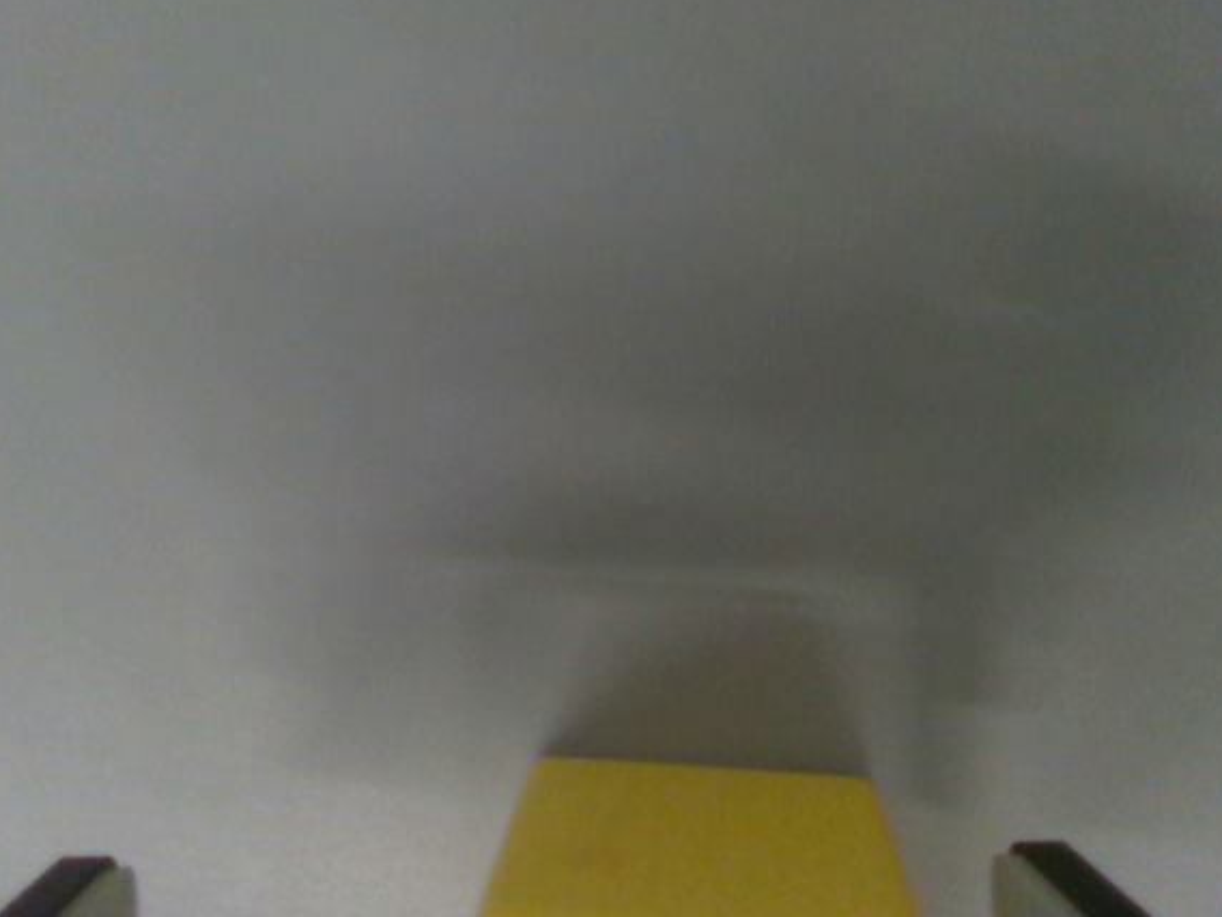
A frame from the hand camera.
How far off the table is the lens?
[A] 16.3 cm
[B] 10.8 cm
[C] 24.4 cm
[A]

